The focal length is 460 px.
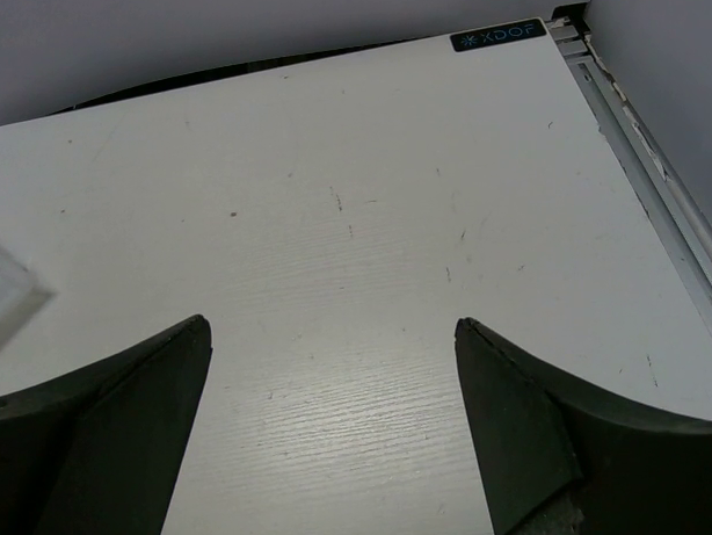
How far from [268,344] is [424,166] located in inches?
9.34

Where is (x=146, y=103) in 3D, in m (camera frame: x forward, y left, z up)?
(0.576, 0.267, 0.208)

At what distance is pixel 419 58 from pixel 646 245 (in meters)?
0.329

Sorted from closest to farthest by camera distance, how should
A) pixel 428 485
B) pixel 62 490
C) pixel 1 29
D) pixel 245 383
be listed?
pixel 62 490 → pixel 428 485 → pixel 245 383 → pixel 1 29

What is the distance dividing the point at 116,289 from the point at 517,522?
44.9 cm

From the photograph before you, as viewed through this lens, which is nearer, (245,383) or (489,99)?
(245,383)

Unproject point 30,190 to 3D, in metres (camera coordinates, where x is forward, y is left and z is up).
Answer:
(0.532, 0.386, 0.091)

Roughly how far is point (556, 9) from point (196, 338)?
629mm

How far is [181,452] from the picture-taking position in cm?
12.3

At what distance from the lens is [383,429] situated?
1.155 ft

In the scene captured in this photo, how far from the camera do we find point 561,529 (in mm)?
77

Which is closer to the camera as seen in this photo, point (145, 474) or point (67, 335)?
point (145, 474)

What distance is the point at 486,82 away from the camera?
0.516 meters

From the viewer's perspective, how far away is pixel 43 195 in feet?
1.722

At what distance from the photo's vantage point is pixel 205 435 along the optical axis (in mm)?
368

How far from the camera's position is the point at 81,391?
8.2 centimetres

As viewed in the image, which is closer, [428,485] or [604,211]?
[428,485]

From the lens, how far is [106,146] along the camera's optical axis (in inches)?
21.63

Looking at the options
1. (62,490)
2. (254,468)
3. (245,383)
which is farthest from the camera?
(245,383)

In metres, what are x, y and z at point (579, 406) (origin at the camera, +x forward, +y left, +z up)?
(0.077, -0.038, -0.024)

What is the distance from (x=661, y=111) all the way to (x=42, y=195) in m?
0.694

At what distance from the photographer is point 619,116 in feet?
1.648

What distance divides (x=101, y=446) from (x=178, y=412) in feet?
0.121
